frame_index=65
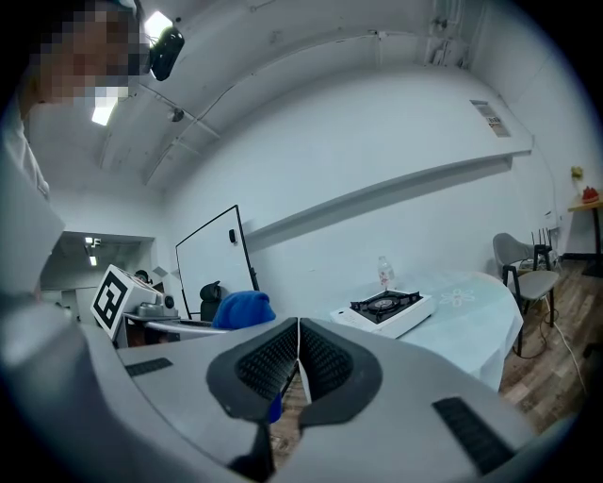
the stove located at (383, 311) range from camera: 16.8 inches
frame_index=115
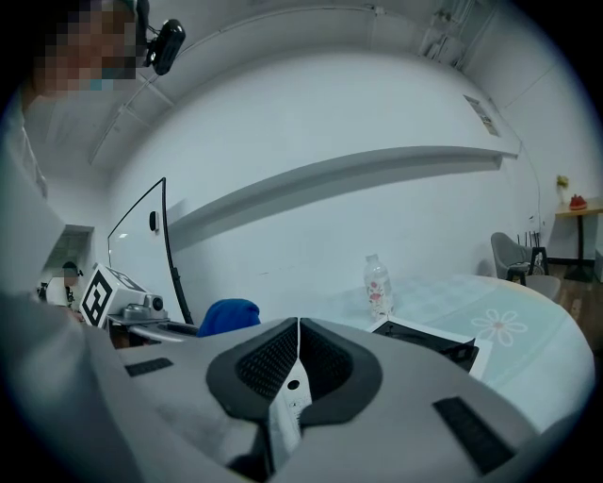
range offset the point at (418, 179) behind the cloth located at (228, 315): 25.2 inches
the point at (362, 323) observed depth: 17.8 inches
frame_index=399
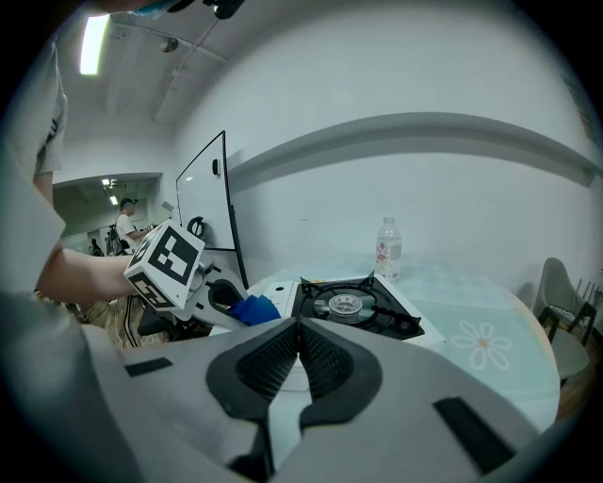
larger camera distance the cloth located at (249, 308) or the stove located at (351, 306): the stove
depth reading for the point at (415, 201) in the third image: 25.0 inches
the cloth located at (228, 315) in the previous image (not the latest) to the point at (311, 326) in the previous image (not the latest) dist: 3.5 inches
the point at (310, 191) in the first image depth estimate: 43.6 inches
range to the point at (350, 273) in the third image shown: 23.2 inches
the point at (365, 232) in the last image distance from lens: 32.2 inches
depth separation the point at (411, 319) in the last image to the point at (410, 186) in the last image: 18.3 inches
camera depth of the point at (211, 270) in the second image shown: 35.1 inches
